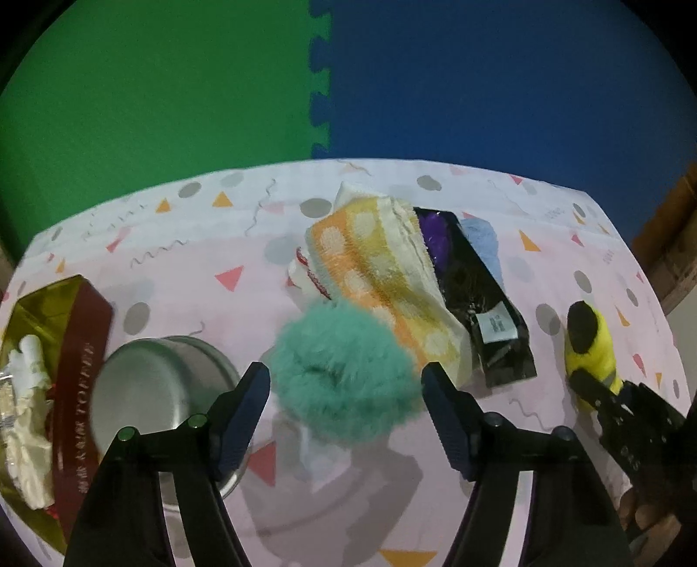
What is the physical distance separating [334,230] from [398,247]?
0.122 feet

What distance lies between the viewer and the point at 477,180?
12.15 inches

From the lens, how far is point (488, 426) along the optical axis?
0.222 feet

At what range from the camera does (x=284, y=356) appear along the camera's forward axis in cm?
13.9

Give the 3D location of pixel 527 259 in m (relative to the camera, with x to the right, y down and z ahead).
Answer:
(0.190, -0.038, 0.235)

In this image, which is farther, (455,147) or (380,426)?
(455,147)

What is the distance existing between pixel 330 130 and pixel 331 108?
1.22 inches

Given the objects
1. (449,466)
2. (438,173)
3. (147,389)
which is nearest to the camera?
(147,389)

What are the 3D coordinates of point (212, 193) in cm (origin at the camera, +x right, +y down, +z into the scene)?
(-15.6, -12.0, 26.9)

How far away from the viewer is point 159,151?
25.4 centimetres

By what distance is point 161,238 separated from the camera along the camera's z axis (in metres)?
0.229

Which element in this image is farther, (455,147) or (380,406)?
(455,147)

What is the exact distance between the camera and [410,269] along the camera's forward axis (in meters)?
0.133

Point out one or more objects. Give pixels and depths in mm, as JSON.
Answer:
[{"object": "pouch", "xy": [499, 320], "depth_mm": 125}, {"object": "fluffy teal scrunchie", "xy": [344, 371], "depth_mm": 121}, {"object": "black plastic packet", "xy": [475, 297], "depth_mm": 144}, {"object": "upturned steel bowl", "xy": [152, 392], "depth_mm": 111}, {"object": "folded orange-and-yellow towel", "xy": [378, 270], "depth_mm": 140}]

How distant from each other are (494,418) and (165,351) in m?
0.162

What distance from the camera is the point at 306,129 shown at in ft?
0.940

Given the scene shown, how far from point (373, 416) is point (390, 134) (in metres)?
0.322

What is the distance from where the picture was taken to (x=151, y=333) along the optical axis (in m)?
0.173
